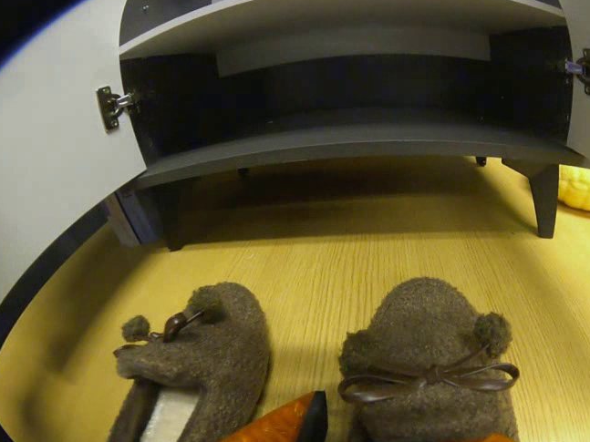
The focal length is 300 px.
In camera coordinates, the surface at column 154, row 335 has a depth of 0.146 metres.
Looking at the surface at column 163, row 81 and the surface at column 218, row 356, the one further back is the surface at column 163, row 81.
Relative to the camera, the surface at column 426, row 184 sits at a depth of 0.419 metres.
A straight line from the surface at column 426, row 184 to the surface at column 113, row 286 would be 0.492 metres long.
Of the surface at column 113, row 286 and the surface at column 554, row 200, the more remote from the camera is the surface at column 113, row 286.
